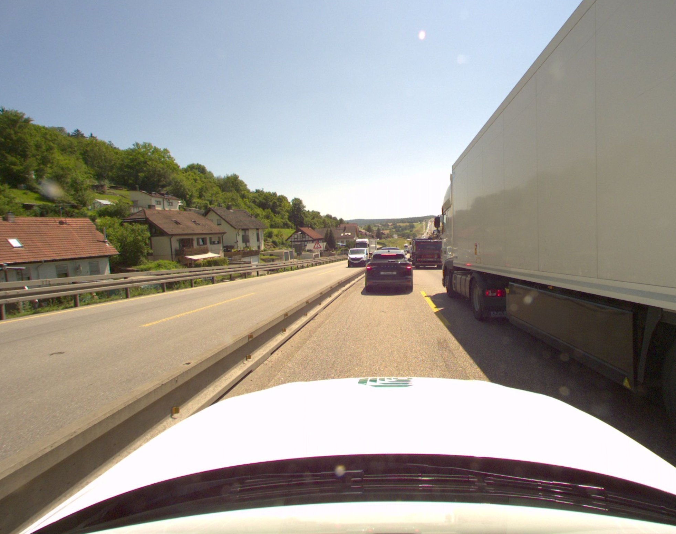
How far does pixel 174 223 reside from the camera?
175 ft

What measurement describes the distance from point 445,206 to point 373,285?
12.2 feet

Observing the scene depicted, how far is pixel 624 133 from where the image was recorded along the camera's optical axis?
2.41 metres

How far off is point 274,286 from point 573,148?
1397cm

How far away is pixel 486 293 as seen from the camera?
6326 millimetres

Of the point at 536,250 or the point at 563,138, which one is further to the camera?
the point at 536,250

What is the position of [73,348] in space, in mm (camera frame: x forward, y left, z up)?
(6302, 4334, -1320)

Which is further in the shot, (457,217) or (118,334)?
(457,217)

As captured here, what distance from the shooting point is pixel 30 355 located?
5897mm

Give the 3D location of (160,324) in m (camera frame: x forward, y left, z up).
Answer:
(7.94, 3.77, -1.23)

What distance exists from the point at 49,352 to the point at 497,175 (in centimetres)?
784

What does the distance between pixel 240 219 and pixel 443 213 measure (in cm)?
7540

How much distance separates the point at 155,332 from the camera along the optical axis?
7260 mm

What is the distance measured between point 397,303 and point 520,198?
575cm

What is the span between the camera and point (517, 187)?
4571mm

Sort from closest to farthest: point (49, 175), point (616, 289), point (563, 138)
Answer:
point (616, 289) → point (563, 138) → point (49, 175)

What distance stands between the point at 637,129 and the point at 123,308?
12.3 metres

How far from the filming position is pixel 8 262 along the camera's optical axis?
34569 mm

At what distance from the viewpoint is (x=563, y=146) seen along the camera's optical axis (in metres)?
3.33

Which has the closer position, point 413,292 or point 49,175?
point 413,292

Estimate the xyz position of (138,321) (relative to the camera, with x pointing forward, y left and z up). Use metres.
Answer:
(8.57, 4.54, -1.23)

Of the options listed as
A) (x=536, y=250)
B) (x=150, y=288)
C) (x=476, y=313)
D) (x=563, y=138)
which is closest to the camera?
(x=563, y=138)

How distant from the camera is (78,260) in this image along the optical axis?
40.5 m
